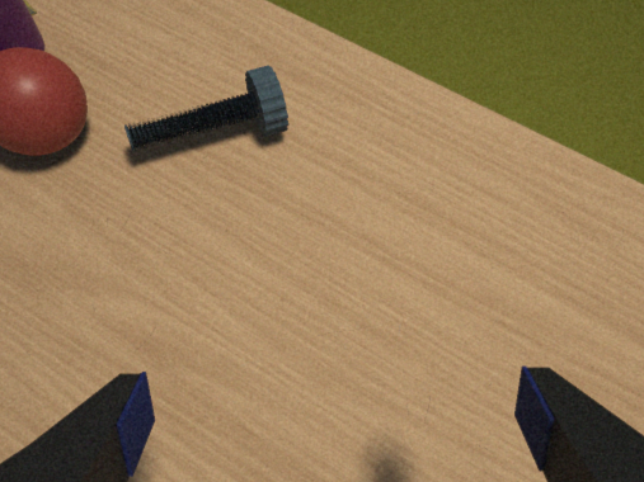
Operator: What distance separates the ball near (37, 102) from the camera?
(A) 0.277 meters
(B) 0.551 meters
(C) 0.390 meters
(D) 0.196 meters
Robot: A
Operator: Please tell me the depth of the bolt near (222, 113) as seen from the camera.
(A) 0.309 meters
(B) 0.541 meters
Robot: A
Operator: How far apart, point to point, are the bolt near (222, 113) and the spot at (244, 444)?
(A) 0.176 meters
(B) 0.109 meters
(C) 0.068 meters
(D) 0.283 meters
Robot: A
Operator: Does the spot at (464, 349) or the spot at (357, 62) sit farther from the camera?
(A) the spot at (357, 62)
(B) the spot at (464, 349)
Robot: A
Operator: Is the gap between the camera and the spot at (215, 136) smaller than 0.2 meters?
(A) No
(B) Yes
Robot: A
Operator: Please report the distance between the lens and the spot at (202, 109).
(A) 0.584 meters
(B) 0.307 meters
Robot: B
